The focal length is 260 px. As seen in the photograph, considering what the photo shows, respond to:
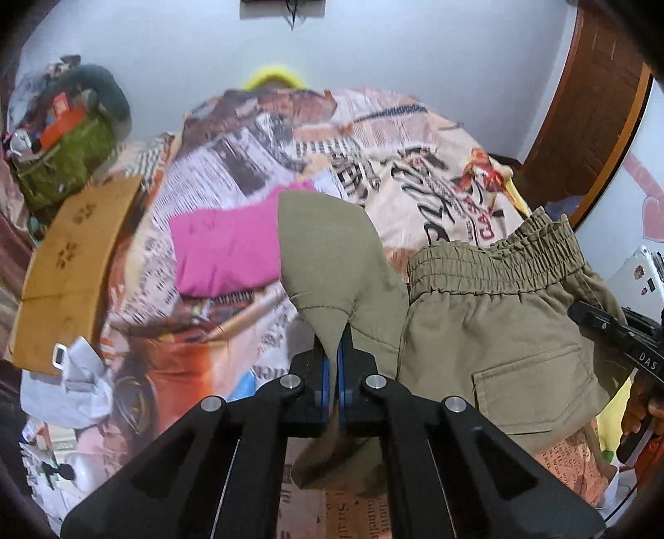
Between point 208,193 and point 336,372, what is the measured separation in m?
0.44

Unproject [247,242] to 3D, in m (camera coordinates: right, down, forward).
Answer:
(-0.123, -0.036, 0.355)

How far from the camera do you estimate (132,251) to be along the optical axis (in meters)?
0.33

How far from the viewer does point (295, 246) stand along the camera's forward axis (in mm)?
121

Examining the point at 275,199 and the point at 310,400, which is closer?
the point at 310,400

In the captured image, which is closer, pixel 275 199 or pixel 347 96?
pixel 275 199

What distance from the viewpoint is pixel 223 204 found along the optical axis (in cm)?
42.8

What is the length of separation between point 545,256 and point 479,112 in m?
1.91

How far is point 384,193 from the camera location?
374 mm

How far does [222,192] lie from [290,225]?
0.38 metres

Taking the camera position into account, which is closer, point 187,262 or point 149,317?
point 149,317

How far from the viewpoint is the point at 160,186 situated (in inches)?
17.68

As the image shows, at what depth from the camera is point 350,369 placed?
0.09 metres

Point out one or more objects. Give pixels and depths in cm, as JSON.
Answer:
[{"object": "bed", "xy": [415, 174], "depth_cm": 40.9}, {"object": "newspaper-print bedspread", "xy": [257, 166], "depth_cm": 49.7}]

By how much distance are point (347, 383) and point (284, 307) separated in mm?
236

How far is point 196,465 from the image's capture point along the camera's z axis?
3.9 centimetres

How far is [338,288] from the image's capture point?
0.384ft

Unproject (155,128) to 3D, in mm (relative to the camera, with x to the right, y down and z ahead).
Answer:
(-1038, -811, 1049)
